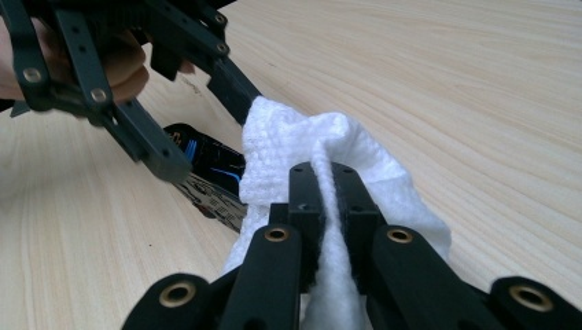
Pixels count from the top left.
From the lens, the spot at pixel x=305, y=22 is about 379 millimeters away.
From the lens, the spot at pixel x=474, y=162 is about 190 millimeters away.
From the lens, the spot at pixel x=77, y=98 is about 128 millimeters away.
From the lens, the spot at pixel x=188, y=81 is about 336 millimeters away.
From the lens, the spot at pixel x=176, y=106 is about 307 millimeters away.
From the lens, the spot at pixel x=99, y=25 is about 151 millimeters away.
